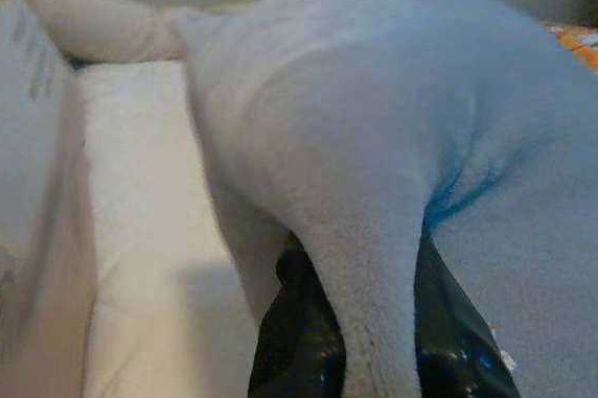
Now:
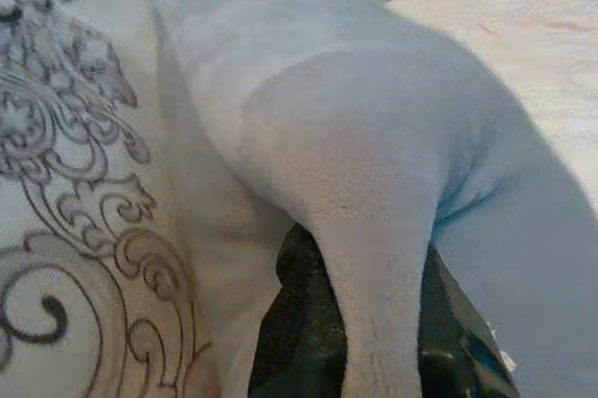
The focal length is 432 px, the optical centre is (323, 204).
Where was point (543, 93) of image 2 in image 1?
hidden
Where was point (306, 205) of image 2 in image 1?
moved
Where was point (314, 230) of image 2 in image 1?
moved
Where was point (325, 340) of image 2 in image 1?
on the gripper
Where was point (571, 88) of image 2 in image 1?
hidden
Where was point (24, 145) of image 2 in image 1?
out of view
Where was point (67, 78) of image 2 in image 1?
out of view
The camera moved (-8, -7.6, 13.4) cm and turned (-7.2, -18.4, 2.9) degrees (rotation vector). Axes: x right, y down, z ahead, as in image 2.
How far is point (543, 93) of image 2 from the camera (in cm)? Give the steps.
Match in image 1: hidden, so can't triangulate
Depth ≈ 55.0 cm
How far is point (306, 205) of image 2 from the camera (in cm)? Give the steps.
Match in image 1: it moved, so can't triangulate
Depth ≈ 7.2 cm
